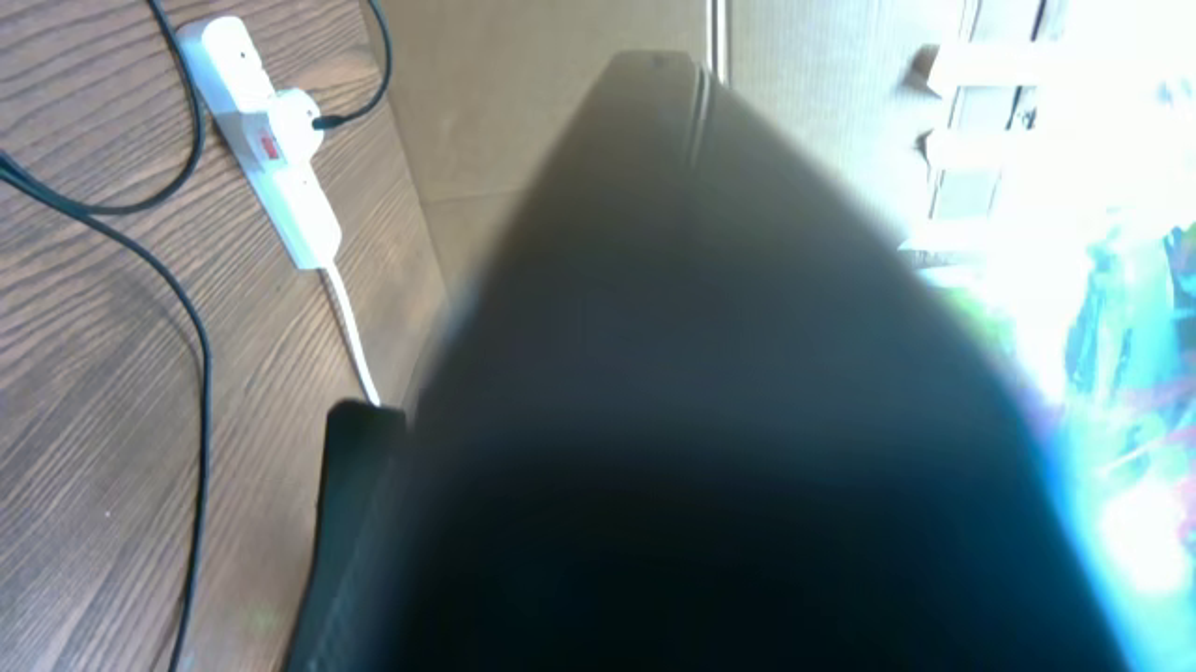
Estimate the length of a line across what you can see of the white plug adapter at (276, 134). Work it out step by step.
Real size ≈ 7.0 cm
Edge pixels: (237, 157), (317, 112)
Apparent size = √((317 − 237)² + (157 − 112)²) = 92 px
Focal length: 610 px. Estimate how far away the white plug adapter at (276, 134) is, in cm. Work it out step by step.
Distance = focal length × real size ÷ apparent size = 610 × 7.0 ÷ 92 = 46.4 cm
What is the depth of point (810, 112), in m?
0.805
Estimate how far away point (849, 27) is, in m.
0.747
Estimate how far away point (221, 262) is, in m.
0.449
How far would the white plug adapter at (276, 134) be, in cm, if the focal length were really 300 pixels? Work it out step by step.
Distance = focal length × real size ÷ apparent size = 300 × 7.0 ÷ 92 = 22.8 cm
